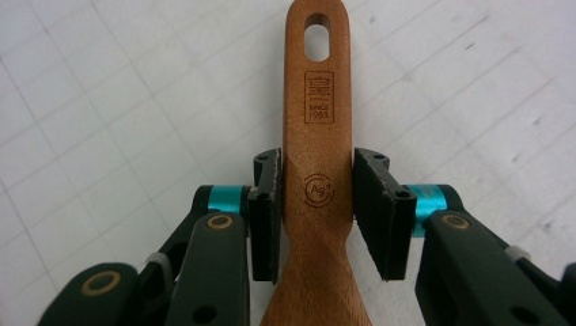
### Depth to the spatula handle at pixel (317,102), please. (Unit: m) A rough figure will do. Format: JSON
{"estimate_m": 0.09}

### Tell me the distance between the camera and the surface at (484,189). (Unit: m) A rough figure will do. Format: JSON
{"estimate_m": 0.12}

### Is the surface at (36,258) more in the foreground than the surface at (303,80)? Format: JSON
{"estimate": false}

